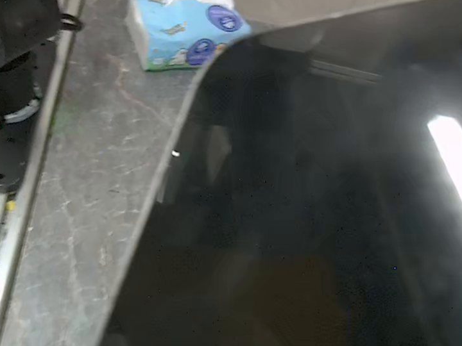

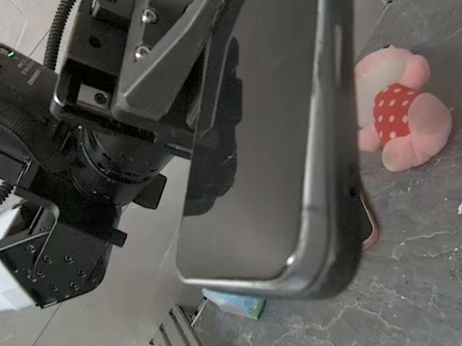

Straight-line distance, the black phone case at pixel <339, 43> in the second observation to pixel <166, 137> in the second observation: 0.117m.
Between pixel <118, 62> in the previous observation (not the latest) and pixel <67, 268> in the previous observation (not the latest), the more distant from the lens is pixel <118, 62> in the previous observation (not the latest).
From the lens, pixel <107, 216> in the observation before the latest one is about 0.407m away.
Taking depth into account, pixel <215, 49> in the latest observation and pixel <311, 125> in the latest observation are 0.083m apart.
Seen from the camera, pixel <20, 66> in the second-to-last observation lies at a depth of 0.398m.
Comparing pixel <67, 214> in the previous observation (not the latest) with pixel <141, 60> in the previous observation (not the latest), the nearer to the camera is pixel <67, 214> in the previous observation (not the latest).
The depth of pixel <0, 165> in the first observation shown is 0.400m.
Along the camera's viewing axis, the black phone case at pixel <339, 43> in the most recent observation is 0.097m out.
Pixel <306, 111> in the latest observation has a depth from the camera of 0.097m.
